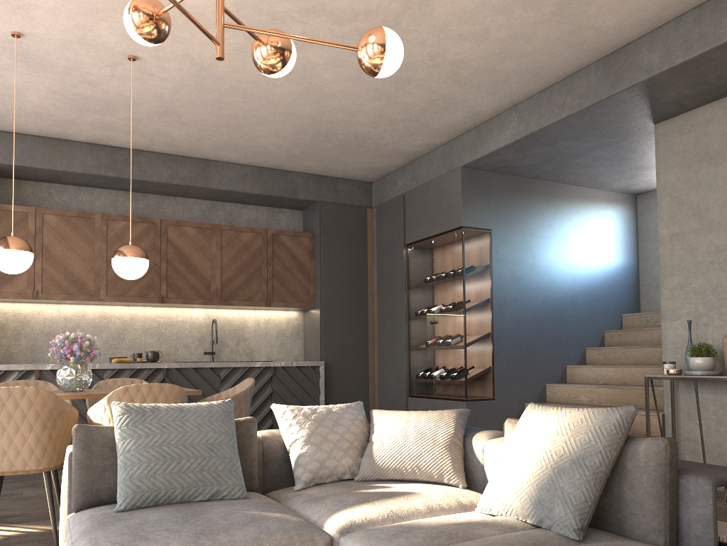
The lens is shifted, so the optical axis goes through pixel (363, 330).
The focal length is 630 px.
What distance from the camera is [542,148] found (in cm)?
539

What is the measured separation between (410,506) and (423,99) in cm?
365

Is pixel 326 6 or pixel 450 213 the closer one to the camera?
pixel 326 6

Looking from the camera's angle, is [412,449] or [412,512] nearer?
[412,512]

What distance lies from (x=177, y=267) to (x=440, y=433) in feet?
14.1

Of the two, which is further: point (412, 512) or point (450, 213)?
point (450, 213)

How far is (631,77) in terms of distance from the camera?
165 inches

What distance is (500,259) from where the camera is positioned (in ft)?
19.8

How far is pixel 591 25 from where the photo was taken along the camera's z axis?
3.99m

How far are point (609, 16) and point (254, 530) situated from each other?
367 cm

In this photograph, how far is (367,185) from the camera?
7.37 meters

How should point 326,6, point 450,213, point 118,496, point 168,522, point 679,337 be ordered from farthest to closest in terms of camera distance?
point 450,213
point 679,337
point 326,6
point 118,496
point 168,522

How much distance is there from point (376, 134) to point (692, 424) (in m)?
3.62

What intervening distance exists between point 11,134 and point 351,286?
362cm

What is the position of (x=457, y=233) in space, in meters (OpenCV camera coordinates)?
(0.89, -0.92, 5.92)

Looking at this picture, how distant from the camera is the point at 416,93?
16.3ft

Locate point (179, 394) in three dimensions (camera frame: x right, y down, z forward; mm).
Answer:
(-1047, 363, 3576)

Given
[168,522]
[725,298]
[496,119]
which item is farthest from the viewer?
[496,119]

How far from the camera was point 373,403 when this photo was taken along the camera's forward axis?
7239 millimetres

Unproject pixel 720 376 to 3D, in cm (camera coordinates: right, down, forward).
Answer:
(230, 30, 405)

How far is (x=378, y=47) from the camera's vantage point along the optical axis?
2442 millimetres

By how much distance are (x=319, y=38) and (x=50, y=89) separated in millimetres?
2240

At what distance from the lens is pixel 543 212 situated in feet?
20.8
